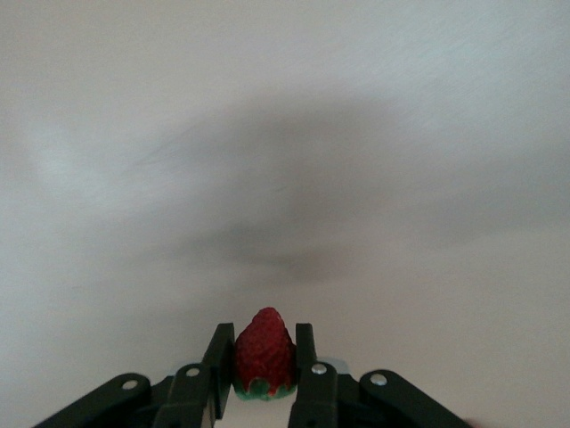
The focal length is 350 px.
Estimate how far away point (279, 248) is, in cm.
28.0
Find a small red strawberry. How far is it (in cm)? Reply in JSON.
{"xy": [264, 358], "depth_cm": 13.5}
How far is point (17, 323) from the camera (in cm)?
36.6
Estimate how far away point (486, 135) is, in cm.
22.6
